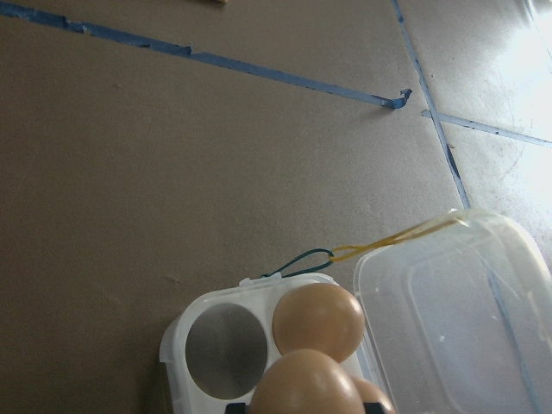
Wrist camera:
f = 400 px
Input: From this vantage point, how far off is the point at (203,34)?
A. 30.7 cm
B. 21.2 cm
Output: A
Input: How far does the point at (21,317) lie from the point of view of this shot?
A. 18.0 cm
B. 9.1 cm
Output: A
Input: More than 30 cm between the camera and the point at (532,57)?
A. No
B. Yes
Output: B
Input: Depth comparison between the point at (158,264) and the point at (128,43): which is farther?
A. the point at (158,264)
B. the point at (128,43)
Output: B
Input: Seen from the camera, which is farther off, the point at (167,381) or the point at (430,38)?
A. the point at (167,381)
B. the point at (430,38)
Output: B
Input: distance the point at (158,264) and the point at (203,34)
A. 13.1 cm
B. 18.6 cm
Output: B
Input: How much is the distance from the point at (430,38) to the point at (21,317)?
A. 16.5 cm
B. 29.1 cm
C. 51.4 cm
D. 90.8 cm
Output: C
